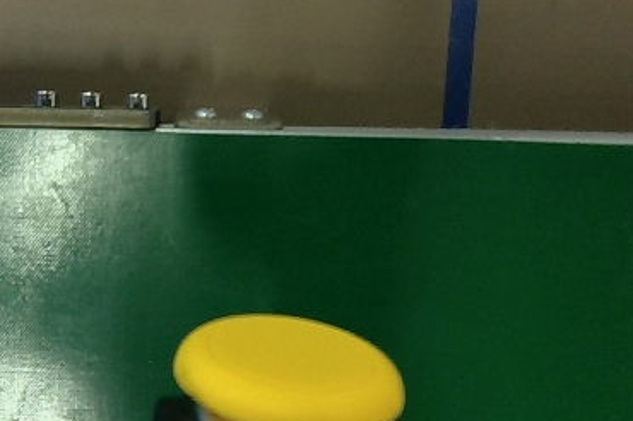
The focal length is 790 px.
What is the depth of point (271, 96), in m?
0.309
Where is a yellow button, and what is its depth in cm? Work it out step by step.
Pixel: (276, 375)
Edges: (173, 364), (402, 394)
Apparent size = √((402 - 173)² + (394 - 364)²) = 231 px
Real size ≈ 4.3 cm
Depth = focal length × real size / apparent size = 790 × 4.3 / 231 = 14.7 cm
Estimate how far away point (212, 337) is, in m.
0.156
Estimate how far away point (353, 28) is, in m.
0.306
